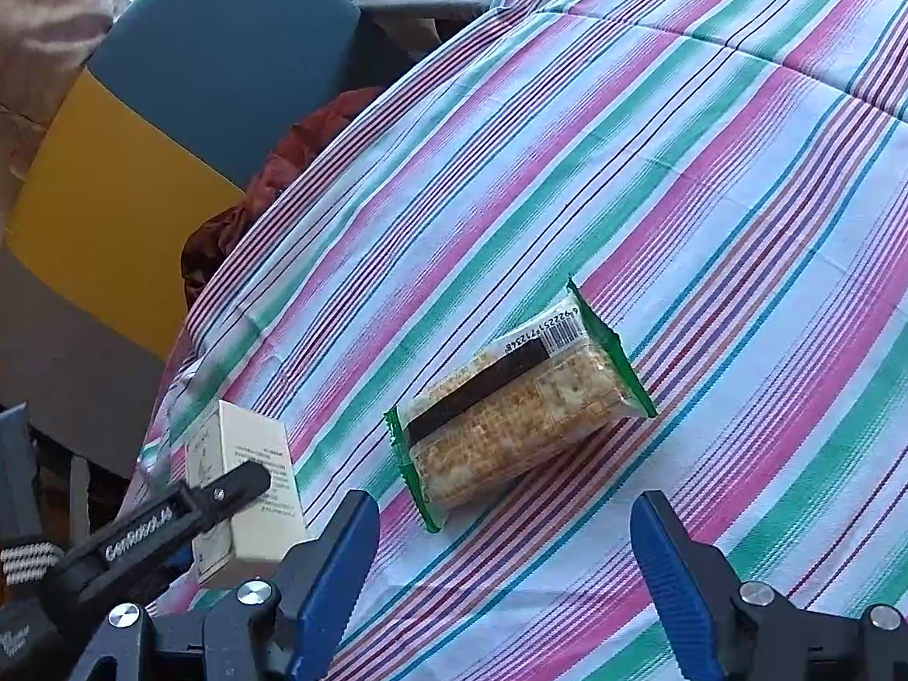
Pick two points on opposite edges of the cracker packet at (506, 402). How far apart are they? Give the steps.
Real span ≈ 4.9 cm
Edge pixels: (479, 351), (539, 465)
Span in the image = sqrt((539 - 479)^2 + (465 - 351)^2) = 129 px
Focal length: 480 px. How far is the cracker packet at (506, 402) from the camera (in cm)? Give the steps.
Depth = focal length * real span / span in the image = 480 * 4.9 / 129 = 18.2 cm
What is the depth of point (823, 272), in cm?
14.9
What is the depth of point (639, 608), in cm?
14.5
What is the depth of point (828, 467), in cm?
12.8
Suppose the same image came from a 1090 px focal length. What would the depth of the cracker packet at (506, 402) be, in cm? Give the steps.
Depth = focal length * real span / span in the image = 1090 * 4.9 / 129 = 41.4 cm
